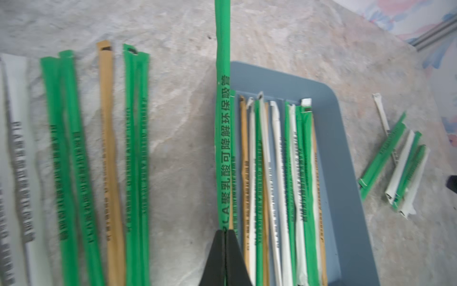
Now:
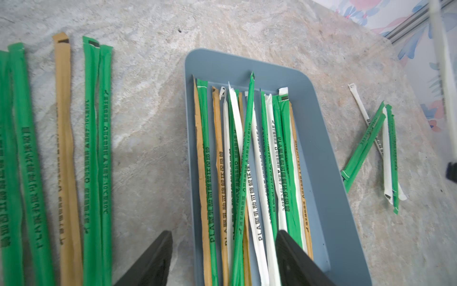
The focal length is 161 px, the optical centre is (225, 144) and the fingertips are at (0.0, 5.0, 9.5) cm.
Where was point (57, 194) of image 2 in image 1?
[103, 195]
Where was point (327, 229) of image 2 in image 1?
[340, 240]
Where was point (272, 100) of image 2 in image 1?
[295, 111]
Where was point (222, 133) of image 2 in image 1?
[248, 143]
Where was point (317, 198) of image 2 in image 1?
[333, 208]
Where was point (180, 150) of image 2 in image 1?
[207, 158]
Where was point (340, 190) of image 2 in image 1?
[356, 201]
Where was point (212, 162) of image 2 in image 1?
[237, 171]
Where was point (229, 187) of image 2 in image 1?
[253, 195]
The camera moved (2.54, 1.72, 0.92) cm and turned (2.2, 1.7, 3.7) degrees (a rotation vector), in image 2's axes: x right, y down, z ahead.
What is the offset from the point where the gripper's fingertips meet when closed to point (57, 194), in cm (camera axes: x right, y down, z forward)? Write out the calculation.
Match in image 1: (103, 195)
Lens distortion: small
With the camera's turn undone = (103, 195) rotated by (-2.2, -1.7, -3.7) degrees = (97, 211)
Disparity in x = 97 - 57 = 40 px
Pixels from centre = 97 - 225 = -128 px
Depth = (focal length · move right - pixels from centre · move ahead) / disparity = (161 · 2.54 - (-128) · 0.92) / 40 = (408.94 - (-117.76)) / 40 = 526.7 / 40 = 13.2 cm
Right of the camera ≈ -13.9 cm
Down from the camera ≈ 3.8 cm
From the fingertips = (right, down, depth) - fingertips = (-13.9, 3.8, 13.2) - (0.0, 5.0, 9.5) = (-13.9, -1.2, 3.7) cm
Would closing now pinch that exact spot? no
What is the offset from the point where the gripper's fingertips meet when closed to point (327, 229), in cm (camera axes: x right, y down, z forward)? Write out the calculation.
Match in image 1: (340, 240)
Lens distortion: small
With the camera's turn undone = (340, 240) rotated by (-2.2, -1.7, -3.7) degrees = (342, 239)
Disparity in x = 342 - 327 = 15 px
Pixels from centre = 342 - 225 = 117 px
Depth = (focal length · move right - pixels from centre · move ahead) / disparity = (161 · 2.54 - 117 · 0.92) / 15 = (408.94 - 107.64) / 15 = 301.3 / 15 = 20.1 cm
Right of the camera ≈ 12.8 cm
Down from the camera ≈ 9.9 cm
From the fingertips = (right, down, depth) - fingertips = (12.8, 9.9, 20.1) - (0.0, 5.0, 9.5) = (12.8, 4.9, 10.6) cm
Would closing now pinch that exact spot? no
